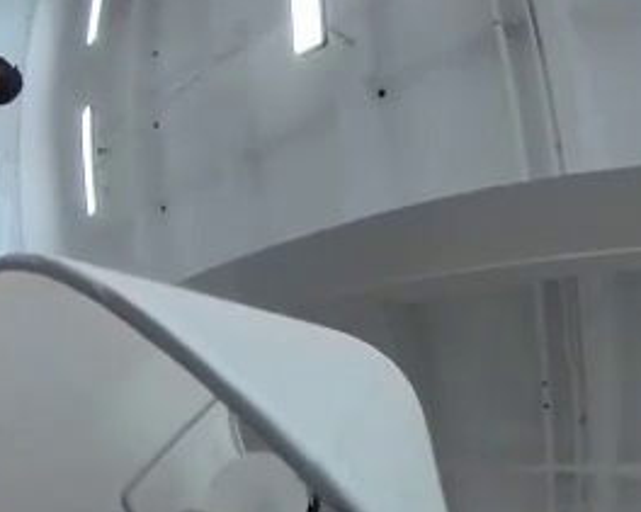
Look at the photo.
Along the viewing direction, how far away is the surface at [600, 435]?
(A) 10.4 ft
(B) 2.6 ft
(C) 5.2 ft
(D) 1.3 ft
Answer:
(C)
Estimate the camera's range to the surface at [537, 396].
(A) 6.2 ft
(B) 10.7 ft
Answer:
(A)
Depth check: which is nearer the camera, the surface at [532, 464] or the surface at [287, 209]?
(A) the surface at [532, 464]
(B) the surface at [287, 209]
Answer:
(A)
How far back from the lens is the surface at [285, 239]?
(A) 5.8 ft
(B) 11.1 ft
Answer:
(B)
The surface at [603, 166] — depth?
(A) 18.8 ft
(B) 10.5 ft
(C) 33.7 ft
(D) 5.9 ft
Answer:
(D)
